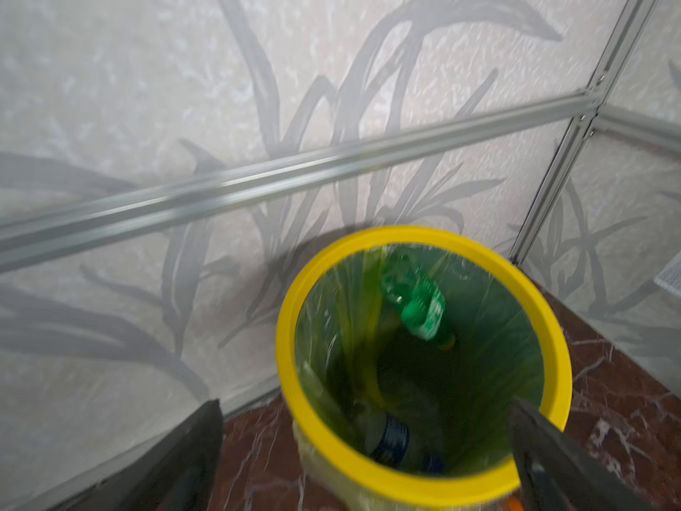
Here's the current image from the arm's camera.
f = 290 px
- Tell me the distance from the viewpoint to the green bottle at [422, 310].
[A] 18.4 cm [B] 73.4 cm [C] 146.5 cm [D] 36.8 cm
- [D] 36.8 cm
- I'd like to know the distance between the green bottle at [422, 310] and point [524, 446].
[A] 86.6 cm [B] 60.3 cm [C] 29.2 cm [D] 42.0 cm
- [C] 29.2 cm
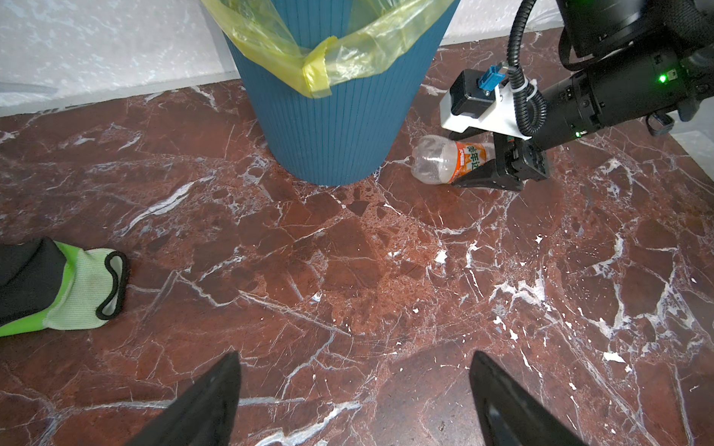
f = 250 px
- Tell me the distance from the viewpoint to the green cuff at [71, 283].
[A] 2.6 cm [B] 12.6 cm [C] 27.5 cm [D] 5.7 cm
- [C] 27.5 cm
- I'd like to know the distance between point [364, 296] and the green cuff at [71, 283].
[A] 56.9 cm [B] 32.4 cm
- [B] 32.4 cm
